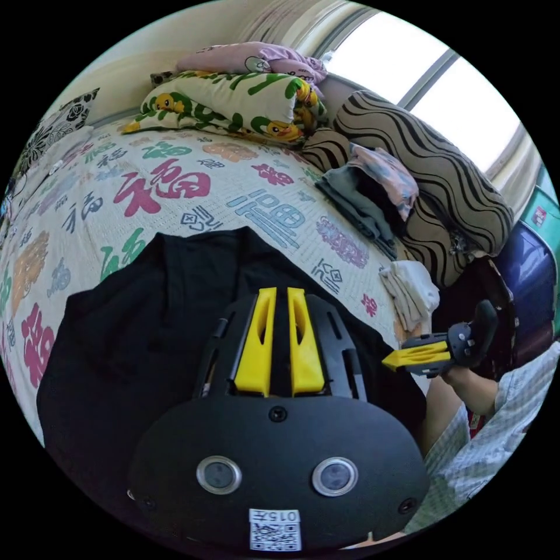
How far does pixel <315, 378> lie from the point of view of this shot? About 63 millimetres.
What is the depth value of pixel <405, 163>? About 493 millimetres.
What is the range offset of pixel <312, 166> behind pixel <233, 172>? About 297 millimetres.
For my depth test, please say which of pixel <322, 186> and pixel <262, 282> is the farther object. Pixel <322, 186>.
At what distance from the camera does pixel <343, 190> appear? About 482 millimetres.
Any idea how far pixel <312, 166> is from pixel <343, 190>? About 333 millimetres.
